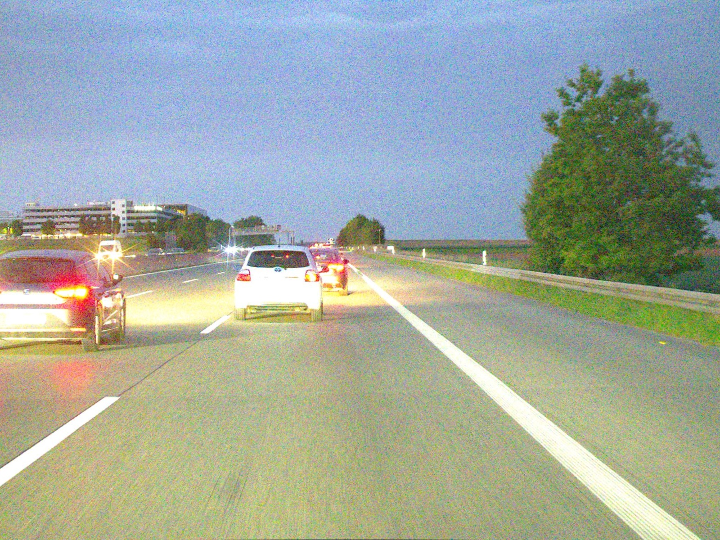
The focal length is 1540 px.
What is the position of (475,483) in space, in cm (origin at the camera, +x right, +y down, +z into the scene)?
(74, 136, 995)

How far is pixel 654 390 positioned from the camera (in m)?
16.4

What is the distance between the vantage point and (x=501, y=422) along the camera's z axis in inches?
524

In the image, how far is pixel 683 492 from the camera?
964cm

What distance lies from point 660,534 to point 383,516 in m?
1.57

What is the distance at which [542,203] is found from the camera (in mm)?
62242

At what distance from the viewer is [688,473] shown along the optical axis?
10.4 meters

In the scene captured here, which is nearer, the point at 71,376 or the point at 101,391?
the point at 101,391

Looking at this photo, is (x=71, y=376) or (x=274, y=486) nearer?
(x=274, y=486)

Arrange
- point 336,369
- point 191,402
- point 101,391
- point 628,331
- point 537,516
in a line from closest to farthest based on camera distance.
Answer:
point 537,516 → point 191,402 → point 101,391 → point 336,369 → point 628,331

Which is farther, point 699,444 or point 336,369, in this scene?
point 336,369

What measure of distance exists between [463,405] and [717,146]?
4020 cm

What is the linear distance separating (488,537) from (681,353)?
1446 centimetres

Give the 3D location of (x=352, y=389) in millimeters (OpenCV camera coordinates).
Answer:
(-84, 1266, 16480)

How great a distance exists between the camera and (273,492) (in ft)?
31.5

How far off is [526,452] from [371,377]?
20.8ft

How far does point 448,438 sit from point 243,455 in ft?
6.23

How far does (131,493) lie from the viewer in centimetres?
946

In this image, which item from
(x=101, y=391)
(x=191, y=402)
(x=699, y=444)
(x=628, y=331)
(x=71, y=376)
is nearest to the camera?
(x=699, y=444)

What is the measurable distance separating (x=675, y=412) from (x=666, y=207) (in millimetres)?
38439

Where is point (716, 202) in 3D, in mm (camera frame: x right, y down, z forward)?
(12733, -2408, 55264)

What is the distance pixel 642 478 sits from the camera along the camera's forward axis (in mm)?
10160

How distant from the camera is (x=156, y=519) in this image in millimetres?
8634
